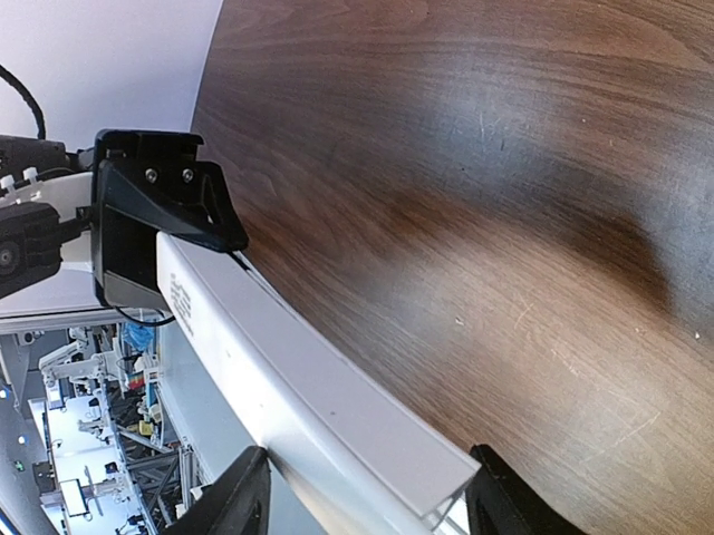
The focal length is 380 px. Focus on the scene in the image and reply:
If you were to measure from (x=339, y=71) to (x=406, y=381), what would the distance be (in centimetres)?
24.5

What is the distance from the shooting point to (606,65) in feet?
0.47

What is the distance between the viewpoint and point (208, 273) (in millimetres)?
121

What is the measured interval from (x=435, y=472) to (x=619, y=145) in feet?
0.54

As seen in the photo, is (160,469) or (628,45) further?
(160,469)

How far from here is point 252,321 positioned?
10.1cm

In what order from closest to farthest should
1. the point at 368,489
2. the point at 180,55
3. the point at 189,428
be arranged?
the point at 368,489, the point at 180,55, the point at 189,428

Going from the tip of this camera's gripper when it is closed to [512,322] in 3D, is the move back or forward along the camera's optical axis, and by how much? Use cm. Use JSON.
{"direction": "forward", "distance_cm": 10.2}

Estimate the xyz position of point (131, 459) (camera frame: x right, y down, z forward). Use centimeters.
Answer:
(-220.2, 185.6, 280.9)

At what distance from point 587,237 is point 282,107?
11.70 inches

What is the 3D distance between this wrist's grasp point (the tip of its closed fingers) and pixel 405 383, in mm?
166

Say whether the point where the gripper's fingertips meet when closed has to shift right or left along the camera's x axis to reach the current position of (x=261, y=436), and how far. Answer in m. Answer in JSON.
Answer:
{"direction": "left", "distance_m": 0.028}

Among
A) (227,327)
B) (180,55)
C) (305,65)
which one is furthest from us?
(180,55)

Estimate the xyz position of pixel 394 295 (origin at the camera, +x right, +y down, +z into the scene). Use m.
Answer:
(0.022, 0.021, 0.256)

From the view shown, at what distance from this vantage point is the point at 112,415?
3.02 m

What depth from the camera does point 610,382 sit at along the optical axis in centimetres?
15.3

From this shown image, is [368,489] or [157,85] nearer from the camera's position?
[368,489]

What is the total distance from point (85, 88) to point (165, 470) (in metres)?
3.62

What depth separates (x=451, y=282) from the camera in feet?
0.73

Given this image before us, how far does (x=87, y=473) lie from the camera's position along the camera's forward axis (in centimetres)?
243.7

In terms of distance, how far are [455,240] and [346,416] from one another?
0.526 ft

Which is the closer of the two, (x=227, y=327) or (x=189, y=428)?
(x=227, y=327)

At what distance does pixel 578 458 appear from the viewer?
164 millimetres

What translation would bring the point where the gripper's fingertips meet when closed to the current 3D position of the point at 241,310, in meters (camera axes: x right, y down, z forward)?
(-0.037, -0.041, 0.013)

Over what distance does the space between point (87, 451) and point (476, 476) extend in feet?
13.38

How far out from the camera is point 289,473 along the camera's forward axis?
0.268ft

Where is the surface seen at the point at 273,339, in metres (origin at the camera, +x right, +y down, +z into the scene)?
(-0.023, 0.019, 0.096)
